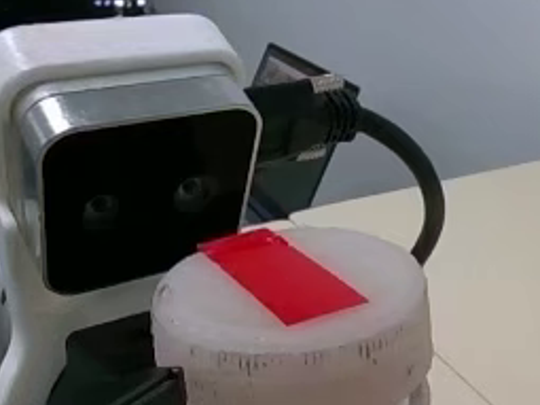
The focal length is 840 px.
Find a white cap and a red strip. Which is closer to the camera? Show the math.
White cap: at (259, 376), depth: about 11.2 cm
Red strip: at (259, 259), depth: about 13.4 cm
Depths: 11.2 < 13.4
Closer: white cap
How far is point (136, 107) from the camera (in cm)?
15.0
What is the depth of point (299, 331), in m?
0.11
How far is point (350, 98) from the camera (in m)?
0.20
